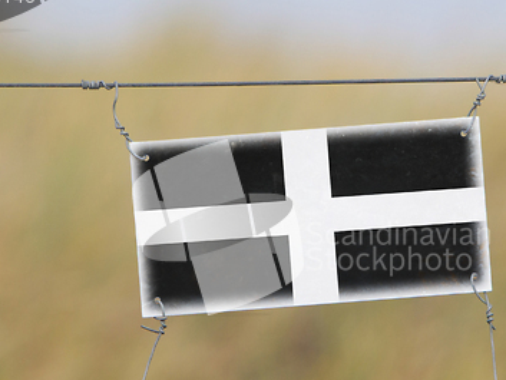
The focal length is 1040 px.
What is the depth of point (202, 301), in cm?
59.9
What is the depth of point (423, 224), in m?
0.599
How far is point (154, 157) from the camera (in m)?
0.597
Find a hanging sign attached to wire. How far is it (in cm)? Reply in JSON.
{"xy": [310, 215], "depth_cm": 60.0}
